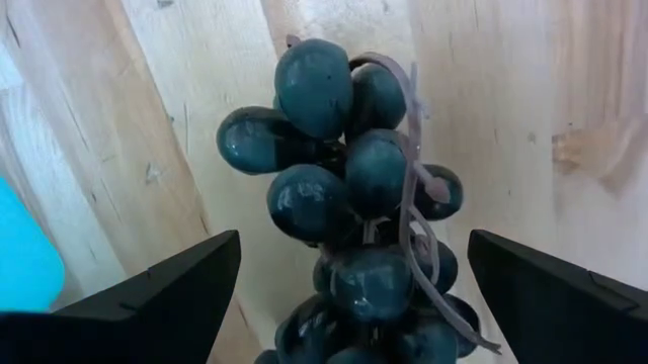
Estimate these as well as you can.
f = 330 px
| depth of the spot at (26, 193) | 12.5 cm. |
| distance the spot at (6, 130) to the spot at (491, 111) | 17.6 cm. |
| depth to the spot at (501, 161) | 12.3 cm. |
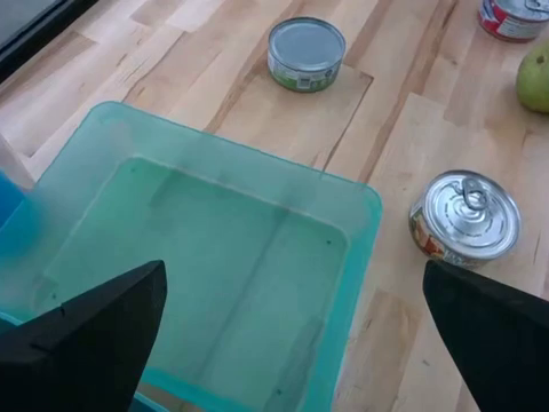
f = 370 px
| depth of the spot at (526, 321) | 7.2 cm. |
| distance the spot at (468, 121) to the spot at (7, 41) | 52.3 cm. |
| depth to the spot at (468, 121) | 41.5 cm. |
